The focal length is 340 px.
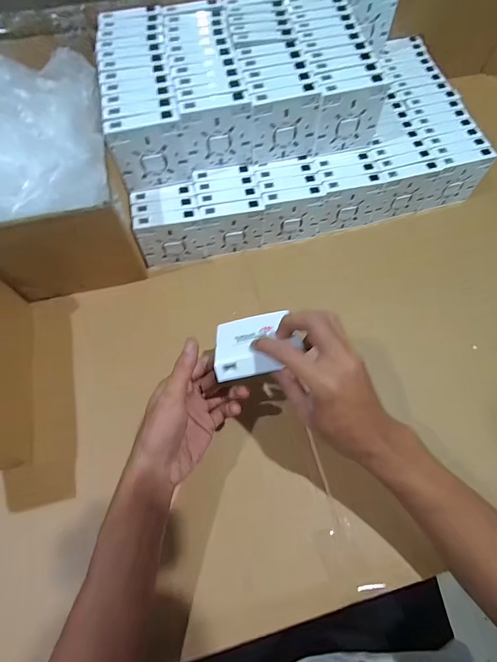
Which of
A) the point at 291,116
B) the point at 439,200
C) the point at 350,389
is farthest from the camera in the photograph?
the point at 439,200

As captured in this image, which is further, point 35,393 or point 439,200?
point 439,200

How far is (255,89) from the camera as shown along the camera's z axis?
414mm

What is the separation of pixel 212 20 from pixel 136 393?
50.9cm

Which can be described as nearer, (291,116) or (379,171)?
(291,116)

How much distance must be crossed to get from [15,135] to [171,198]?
20.3 centimetres

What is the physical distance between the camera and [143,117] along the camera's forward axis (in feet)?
1.283

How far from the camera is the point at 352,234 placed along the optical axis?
54.2cm

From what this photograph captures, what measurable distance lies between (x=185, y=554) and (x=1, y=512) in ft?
0.707

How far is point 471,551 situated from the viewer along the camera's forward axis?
28.8 centimetres

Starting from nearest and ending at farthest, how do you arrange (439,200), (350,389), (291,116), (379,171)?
(350,389)
(291,116)
(379,171)
(439,200)

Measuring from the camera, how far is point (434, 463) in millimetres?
301

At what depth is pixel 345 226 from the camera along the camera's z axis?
538 millimetres

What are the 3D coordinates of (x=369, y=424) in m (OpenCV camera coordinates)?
(0.101, 0.078, 0.288)

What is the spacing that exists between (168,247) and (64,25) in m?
0.344

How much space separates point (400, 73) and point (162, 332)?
1.859 feet

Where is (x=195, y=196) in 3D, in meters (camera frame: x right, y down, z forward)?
(-0.072, -0.180, 0.461)

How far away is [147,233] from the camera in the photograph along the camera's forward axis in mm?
452

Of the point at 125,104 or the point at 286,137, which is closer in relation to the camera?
the point at 125,104

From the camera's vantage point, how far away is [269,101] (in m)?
0.411

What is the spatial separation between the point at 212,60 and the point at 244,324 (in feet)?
1.119

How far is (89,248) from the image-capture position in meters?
0.407

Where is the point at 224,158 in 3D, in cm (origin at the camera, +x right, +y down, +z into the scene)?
(-3.3, -23.6, 46.9)
